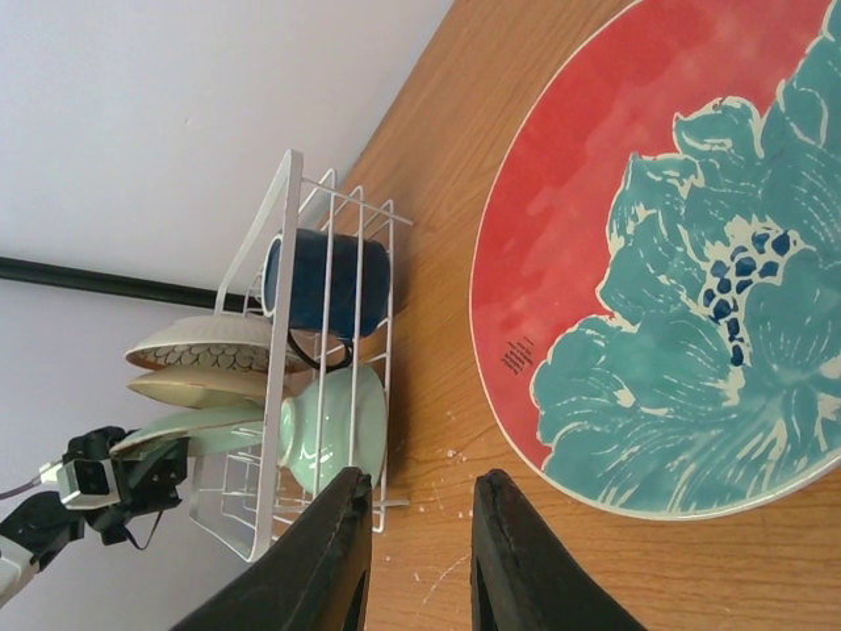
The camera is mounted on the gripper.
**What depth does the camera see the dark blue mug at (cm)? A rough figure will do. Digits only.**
41

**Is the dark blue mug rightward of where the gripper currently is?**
no

